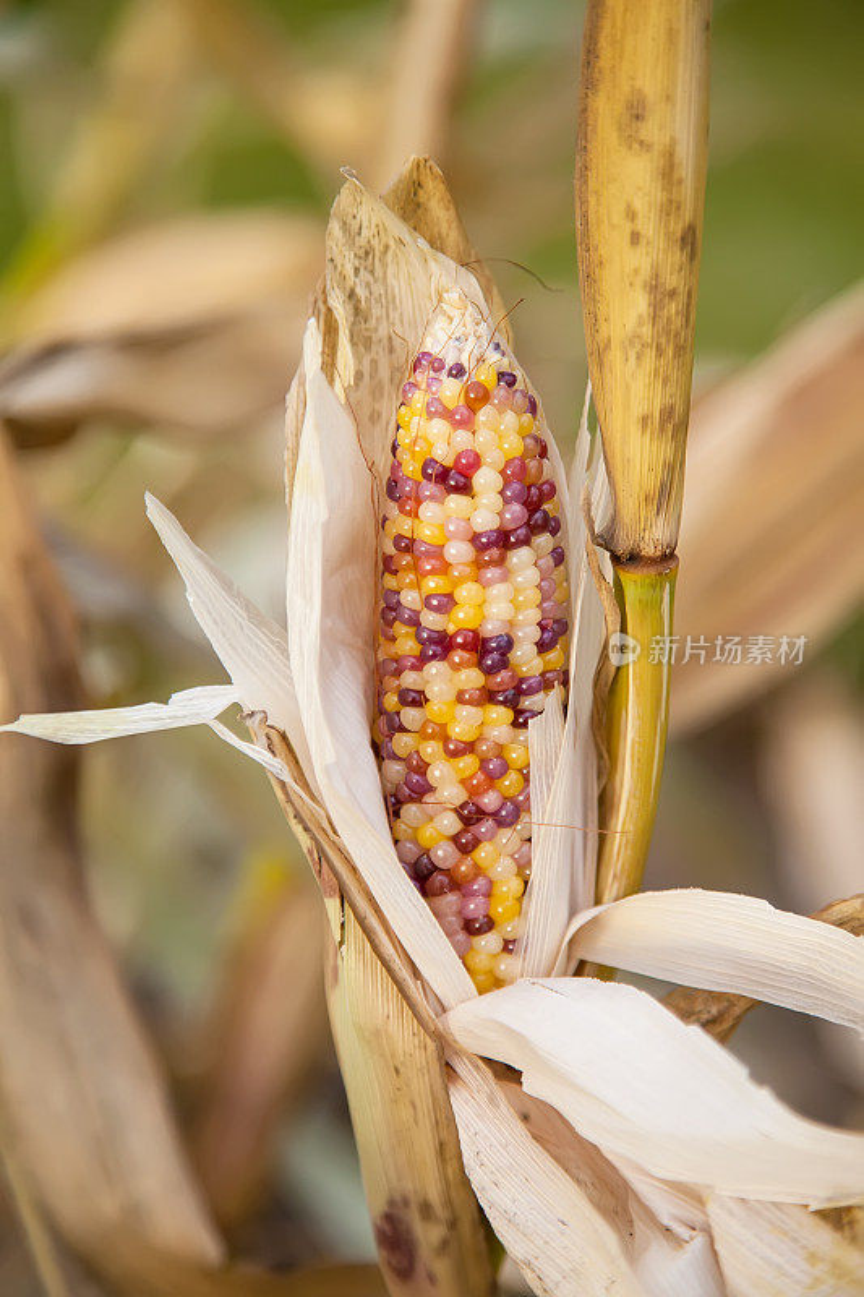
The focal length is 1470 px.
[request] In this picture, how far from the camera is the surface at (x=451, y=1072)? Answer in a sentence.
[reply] From where the picture was taken, the surface at (x=451, y=1072) is about 30.4 centimeters away.
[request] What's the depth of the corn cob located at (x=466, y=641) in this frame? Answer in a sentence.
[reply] The corn cob located at (x=466, y=641) appears at a camera distance of 28.4 centimeters.
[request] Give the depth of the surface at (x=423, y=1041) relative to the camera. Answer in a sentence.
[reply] Along the camera's viewing axis, the surface at (x=423, y=1041) is 29.5 centimeters out.
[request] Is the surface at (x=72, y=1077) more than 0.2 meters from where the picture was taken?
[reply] Yes
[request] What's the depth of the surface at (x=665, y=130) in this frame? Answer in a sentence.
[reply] Looking through the camera, the surface at (x=665, y=130) is about 24.9 centimeters away.
